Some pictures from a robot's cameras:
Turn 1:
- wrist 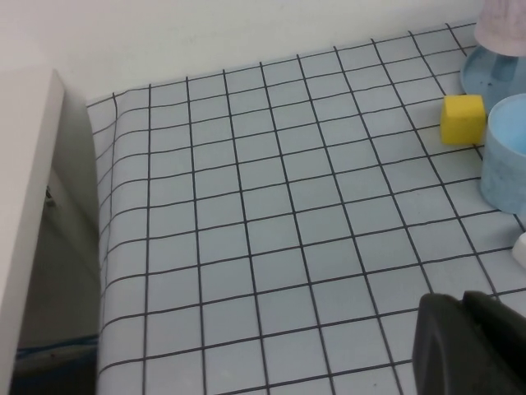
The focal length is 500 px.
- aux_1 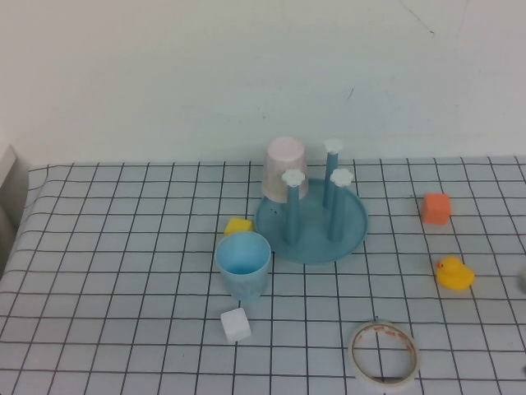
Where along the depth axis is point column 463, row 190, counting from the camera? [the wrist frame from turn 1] 51.2 cm.
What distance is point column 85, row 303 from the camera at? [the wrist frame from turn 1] 107.8 cm.
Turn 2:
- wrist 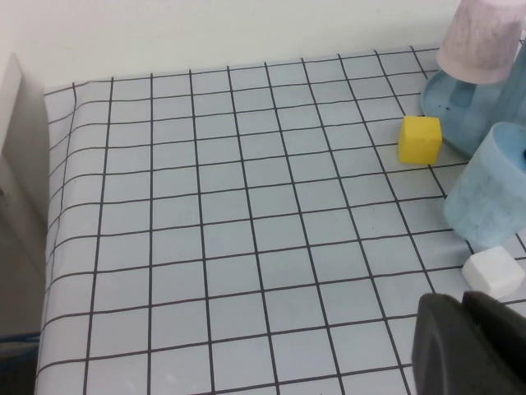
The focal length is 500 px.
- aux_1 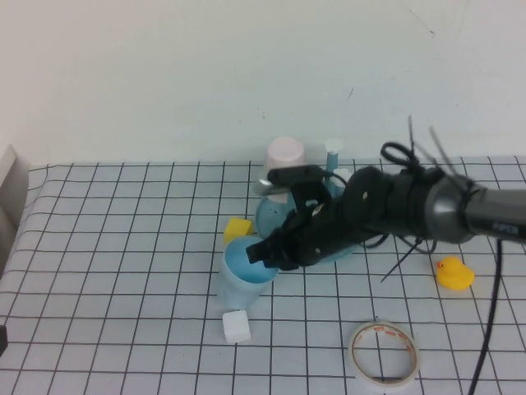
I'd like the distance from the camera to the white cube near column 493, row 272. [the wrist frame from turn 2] 44.2 cm.
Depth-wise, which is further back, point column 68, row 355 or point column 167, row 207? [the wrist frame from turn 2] Point column 167, row 207.
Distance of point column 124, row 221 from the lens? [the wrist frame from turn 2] 51.7 cm.
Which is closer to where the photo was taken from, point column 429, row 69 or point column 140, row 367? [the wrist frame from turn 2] Point column 140, row 367.
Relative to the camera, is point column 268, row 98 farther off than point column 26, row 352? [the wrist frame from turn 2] No.
